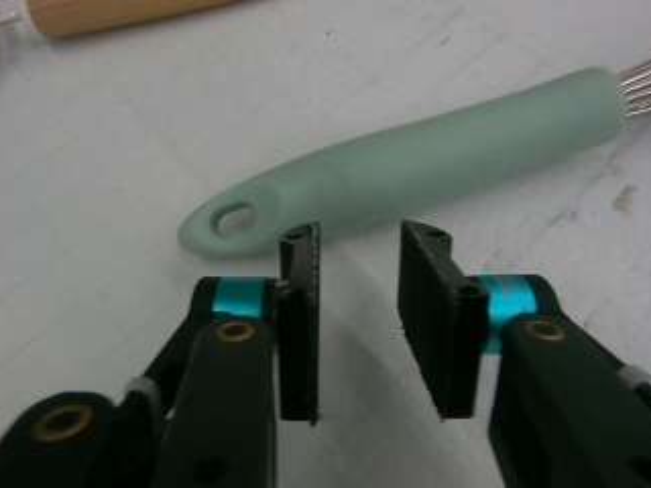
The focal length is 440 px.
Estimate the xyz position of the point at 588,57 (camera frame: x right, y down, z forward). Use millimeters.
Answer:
(90, -64, 152)

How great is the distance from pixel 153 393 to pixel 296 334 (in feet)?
0.076

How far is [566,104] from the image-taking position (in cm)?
12.3

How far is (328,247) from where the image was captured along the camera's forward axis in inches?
5.09

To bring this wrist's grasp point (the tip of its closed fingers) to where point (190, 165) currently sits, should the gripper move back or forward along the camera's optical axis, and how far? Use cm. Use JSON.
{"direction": "forward", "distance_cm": 3.5}

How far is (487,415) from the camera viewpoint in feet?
0.344

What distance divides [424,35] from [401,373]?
0.124m

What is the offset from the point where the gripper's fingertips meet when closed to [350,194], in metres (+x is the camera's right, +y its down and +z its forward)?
(0.001, -0.022, 0.006)

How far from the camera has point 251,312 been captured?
0.077 metres

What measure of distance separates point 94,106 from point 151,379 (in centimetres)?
13.6

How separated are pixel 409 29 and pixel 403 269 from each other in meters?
0.112

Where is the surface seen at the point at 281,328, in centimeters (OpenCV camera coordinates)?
(-0.7, 1.4, 7.2)

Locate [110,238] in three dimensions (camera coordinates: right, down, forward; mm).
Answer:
(-68, -2, 137)

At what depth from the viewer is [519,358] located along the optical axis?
6.4cm

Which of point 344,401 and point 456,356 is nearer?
point 456,356

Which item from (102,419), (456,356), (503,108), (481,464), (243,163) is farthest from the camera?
(243,163)

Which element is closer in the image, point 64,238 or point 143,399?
point 143,399

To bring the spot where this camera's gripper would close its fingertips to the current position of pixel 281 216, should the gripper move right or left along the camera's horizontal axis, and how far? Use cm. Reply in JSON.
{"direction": "left", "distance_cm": 1.8}

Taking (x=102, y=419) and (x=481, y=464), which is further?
(x=481, y=464)

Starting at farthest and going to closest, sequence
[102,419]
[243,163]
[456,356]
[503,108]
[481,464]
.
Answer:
[243,163]
[503,108]
[481,464]
[456,356]
[102,419]

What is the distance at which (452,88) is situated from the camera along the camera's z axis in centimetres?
15.2

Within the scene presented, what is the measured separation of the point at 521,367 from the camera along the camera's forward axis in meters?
0.062

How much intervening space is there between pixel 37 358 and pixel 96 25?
0.426 ft

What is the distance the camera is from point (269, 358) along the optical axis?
0.063 metres

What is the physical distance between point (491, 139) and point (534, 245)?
3.2 cm

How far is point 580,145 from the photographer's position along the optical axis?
0.128 metres

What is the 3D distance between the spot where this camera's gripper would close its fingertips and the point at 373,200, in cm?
2.2
